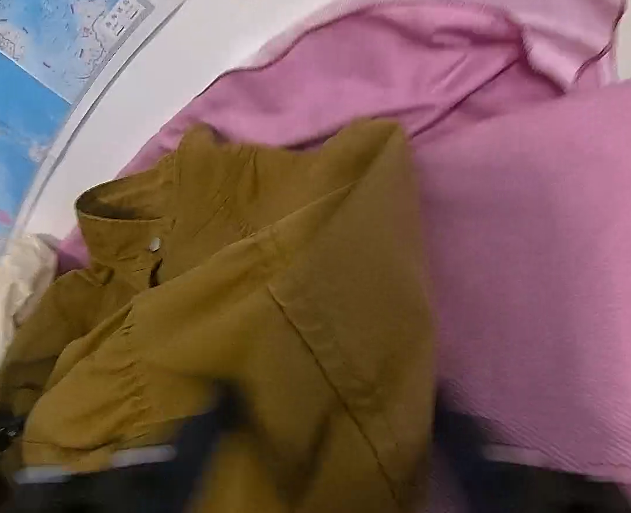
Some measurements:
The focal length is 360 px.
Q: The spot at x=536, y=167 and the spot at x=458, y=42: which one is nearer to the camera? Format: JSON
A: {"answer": "spot at x=536, y=167"}
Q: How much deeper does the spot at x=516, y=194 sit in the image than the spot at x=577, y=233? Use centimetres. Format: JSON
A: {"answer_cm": 2.2}
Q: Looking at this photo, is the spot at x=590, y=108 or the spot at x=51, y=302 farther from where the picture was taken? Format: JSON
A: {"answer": "spot at x=51, y=302"}
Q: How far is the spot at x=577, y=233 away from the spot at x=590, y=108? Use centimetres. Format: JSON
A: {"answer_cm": 6.8}
